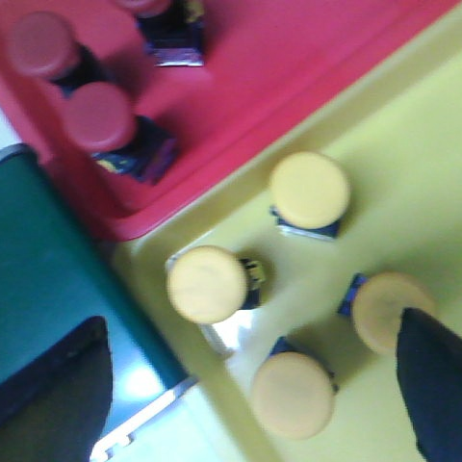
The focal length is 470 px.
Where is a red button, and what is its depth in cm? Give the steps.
Position in the image: (98, 117)
Opposite edges: (65, 126), (132, 109)
Size in pixels = √((132 - 65)² + (126 - 109)²) = 69 px
True size ≈ 3.6 cm
Distance from the camera = focal length × true size / size in pixels = 470 × 3.6 / 69 = 24.5 cm
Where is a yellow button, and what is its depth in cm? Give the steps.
Position in the image: (308, 185)
Opposite edges: (297, 152), (322, 226)
Size in pixels = √((322 - 297)² + (226 - 152)²) = 78 px
True size ≈ 3.8 cm
Distance from the camera = focal length × true size / size in pixels = 470 × 3.8 / 78 = 22.9 cm
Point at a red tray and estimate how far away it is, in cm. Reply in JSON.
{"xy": [280, 57], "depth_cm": 31.7}
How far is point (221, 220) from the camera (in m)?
0.307
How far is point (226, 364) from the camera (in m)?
0.294
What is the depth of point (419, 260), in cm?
29.0
